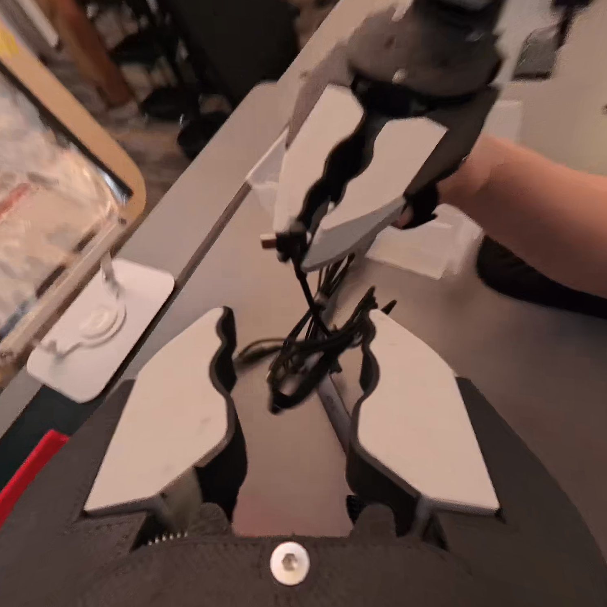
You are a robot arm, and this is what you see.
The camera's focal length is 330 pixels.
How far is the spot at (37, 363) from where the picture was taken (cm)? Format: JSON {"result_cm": 49.3}
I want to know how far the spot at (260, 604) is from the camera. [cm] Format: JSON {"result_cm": 4.2}
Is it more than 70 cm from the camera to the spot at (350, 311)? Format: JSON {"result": false}
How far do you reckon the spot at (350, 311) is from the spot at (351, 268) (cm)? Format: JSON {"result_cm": 7.1}
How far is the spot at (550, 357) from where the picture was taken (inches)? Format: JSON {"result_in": 13.8}
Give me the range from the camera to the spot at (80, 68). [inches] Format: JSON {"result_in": 100.7}
